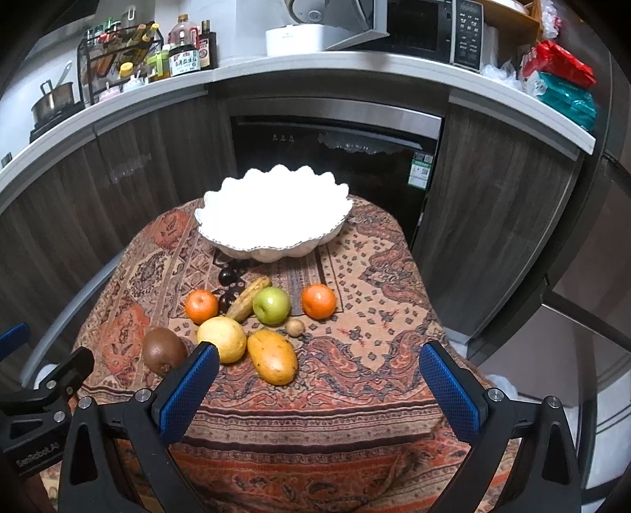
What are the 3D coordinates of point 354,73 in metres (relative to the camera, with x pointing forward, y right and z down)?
(0.387, 0.076, -0.423)

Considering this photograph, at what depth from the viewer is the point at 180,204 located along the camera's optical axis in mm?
633

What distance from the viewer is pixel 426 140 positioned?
1.390 ft

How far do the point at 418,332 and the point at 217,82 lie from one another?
0.811 meters

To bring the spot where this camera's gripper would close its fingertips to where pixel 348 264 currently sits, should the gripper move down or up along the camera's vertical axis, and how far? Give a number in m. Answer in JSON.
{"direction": "up", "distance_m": 0.049}

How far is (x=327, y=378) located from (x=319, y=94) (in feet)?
1.871

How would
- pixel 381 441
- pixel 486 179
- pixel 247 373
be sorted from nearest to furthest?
pixel 381 441 → pixel 247 373 → pixel 486 179

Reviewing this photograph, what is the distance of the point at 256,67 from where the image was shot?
0.432 metres

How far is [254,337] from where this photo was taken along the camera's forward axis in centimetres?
27.4

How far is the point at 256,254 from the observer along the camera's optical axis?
342mm

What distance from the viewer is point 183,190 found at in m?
0.623

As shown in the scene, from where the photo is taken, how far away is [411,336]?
29.8 centimetres

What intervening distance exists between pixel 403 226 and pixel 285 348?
46.9cm

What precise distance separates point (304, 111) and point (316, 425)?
625mm

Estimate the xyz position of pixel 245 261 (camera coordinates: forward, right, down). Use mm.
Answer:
(402, -125, -17)

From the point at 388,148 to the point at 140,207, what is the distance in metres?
0.644

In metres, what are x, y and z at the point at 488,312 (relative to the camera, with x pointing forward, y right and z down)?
(0.622, 0.530, 0.128)

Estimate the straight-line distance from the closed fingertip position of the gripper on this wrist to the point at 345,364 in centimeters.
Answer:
16.8

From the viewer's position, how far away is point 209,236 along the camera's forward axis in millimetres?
355

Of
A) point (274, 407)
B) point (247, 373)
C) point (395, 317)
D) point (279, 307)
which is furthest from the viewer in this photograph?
point (395, 317)

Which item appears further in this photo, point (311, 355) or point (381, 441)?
point (311, 355)

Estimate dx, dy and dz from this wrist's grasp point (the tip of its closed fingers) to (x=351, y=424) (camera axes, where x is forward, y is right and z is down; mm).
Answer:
(94, 34, 127)

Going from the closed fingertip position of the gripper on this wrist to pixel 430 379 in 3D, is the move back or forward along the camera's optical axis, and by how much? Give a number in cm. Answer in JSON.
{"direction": "back", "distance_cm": 3.5}

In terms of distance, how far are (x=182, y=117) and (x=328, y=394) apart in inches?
28.93

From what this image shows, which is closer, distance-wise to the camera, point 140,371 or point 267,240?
point 140,371

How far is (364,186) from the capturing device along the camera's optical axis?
57.8 centimetres
